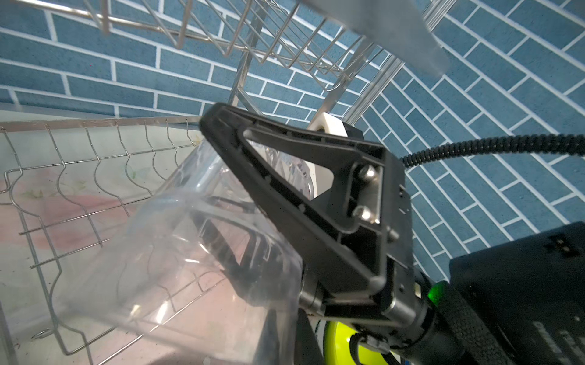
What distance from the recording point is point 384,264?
71 millimetres

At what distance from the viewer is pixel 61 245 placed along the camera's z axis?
0.24 metres

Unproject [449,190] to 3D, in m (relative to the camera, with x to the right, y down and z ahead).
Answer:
(0.424, -0.021, 0.528)

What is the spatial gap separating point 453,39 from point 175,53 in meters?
0.63

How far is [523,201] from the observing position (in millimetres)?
433

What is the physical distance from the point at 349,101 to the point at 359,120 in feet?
0.26

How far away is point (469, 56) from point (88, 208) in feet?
2.60

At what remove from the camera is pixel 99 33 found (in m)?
0.30

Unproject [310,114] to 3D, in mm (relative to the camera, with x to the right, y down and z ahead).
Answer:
(76, -241, 625)

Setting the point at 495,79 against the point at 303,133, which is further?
the point at 495,79

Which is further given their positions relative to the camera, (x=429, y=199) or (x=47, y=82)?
(x=429, y=199)

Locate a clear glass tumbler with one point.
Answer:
(177, 253)

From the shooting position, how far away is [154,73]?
37.1 centimetres

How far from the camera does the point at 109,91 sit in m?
0.37

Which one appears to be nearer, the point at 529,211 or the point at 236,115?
the point at 236,115

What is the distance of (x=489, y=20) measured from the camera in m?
0.45

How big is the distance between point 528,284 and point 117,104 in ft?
1.81

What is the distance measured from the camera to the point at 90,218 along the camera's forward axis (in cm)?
27.1
